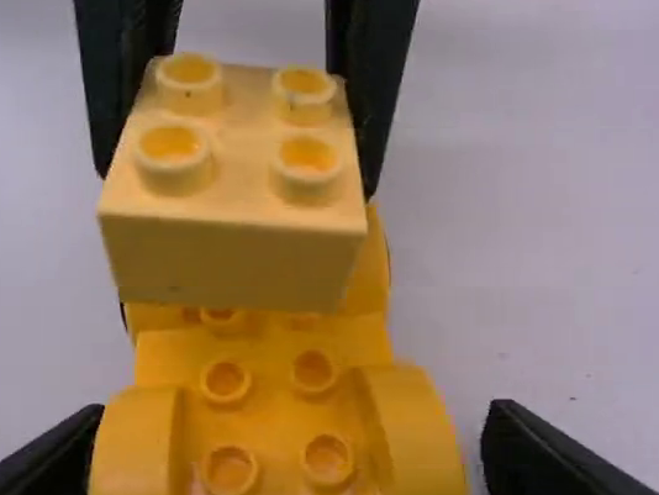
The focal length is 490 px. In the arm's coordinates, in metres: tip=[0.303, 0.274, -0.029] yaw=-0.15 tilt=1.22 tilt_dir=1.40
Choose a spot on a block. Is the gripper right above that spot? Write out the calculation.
Block: pixel (230, 257)
Where the gripper would land: (302, 430)
Gap right in the picture ≈ -0.012 m
Gap up in the picture ≈ 0.001 m
Picture right, in the arm's axes = (cos(yaw), sin(yaw)) = (cos(-0.15), sin(-0.15)) = (0.989, -0.149)
Picture up, in the arm's axes = (-sin(yaw), cos(yaw)) = (0.149, 0.989)
Move = gap right × picture right + gap up × picture up = -0.012 × (0.989, -0.149) + 0.001 × (0.149, 0.989) = (-0.012, 0.003) m
New position = tip + move = (0.303, 0.274) + (-0.012, 0.003) = (0.291, 0.277) m
Distance to move = √((-0.012)² + 0.003²) = 0.012 m
Lined up (within 0.02 m)? 0.012 < 0.02, so yes
